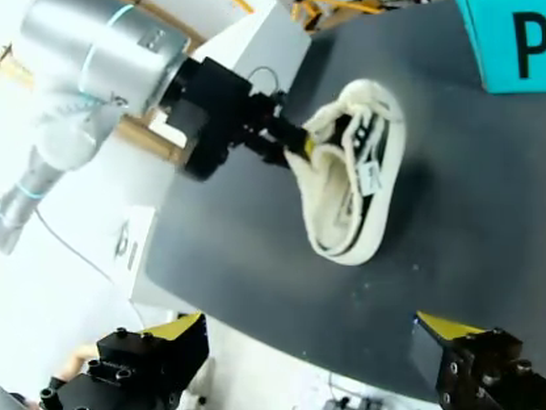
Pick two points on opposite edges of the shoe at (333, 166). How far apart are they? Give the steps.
Actual span ≈ 13.2 cm
Edge pixels: (285, 155), (394, 181)
Span in the image = √((394 - 285)² + (181 - 155)²) = 112 px
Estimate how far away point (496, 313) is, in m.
0.218
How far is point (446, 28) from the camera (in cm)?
36.3
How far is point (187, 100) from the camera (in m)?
0.215
